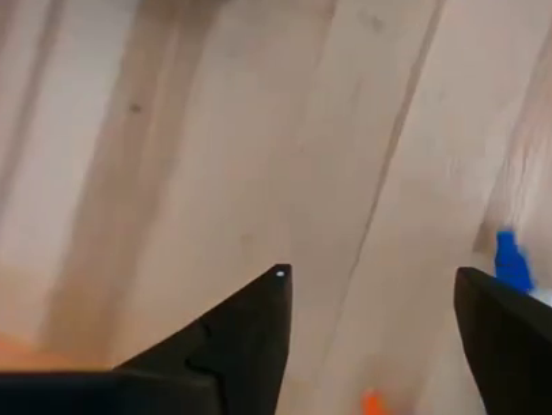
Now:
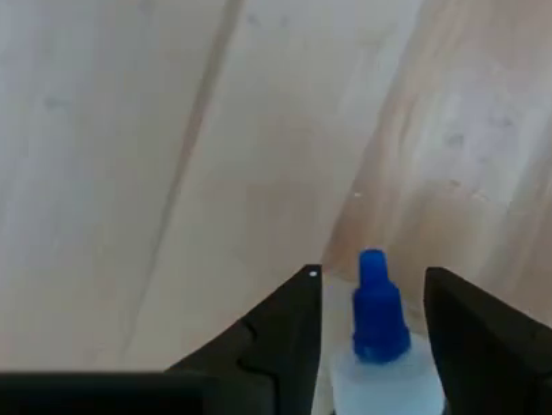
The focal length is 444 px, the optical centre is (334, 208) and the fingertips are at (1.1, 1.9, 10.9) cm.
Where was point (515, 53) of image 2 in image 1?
out of view
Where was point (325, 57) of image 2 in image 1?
[469, 115]
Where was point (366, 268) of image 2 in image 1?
[505, 246]
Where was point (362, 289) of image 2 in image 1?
[498, 258]
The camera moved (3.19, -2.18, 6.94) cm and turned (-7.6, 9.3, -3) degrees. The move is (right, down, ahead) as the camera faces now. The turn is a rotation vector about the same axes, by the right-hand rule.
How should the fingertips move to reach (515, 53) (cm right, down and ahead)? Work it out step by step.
In image 1: out of view, so can't triangulate
Depth by eye ≈ 12.0 cm
Right of the camera = (x - centre x) × depth / focal length = (515 - 334) × 12.0 / 444 = 4.9 cm
Down from the camera = (y - centre y) × depth / focal length = (53 - 208) × 12.0 / 444 = -4.2 cm
From the fingertips = (right, down, depth) - fingertips = (4.9, -4.2, 12.0) - (1.1, 1.9, 10.9) = (3.8, -6.1, 1.1) cm
Would the fingertips close on that exact spot? no
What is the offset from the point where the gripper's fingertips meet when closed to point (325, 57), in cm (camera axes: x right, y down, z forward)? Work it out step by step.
In image 1: (469, 115)
Lens distortion: small
Without the rotation = (469, 115) rotated by (7.6, -9.3, 3) degrees = (403, 61)
Disparity in x = 403 - 325 = 78 px
Pixels from centre = 403 - 334 = 69 px
Depth = (focal length × move right - pixels from centre × move ahead) / disparity = (444 × 3.19 - 69 × 6.94) / 78 = (1416.36 - 478.86) / 78 = 937.5 / 78 = 12.0 cm
Right of the camera = (x - centre x) × depth / focal length = (325 - 334) × 12.0 / 444 = -0.2 cm
Down from the camera = (y - centre y) × depth / focal length = (57 - 208) × 12.0 / 444 = -4.1 cm
From the fingertips = (right, down, depth) - fingertips = (-0.2, -4.1, 12.0) - (1.1, 1.9, 10.9) = (-1.3, -6.0, 1.1) cm
Would the fingertips close on that exact spot? no
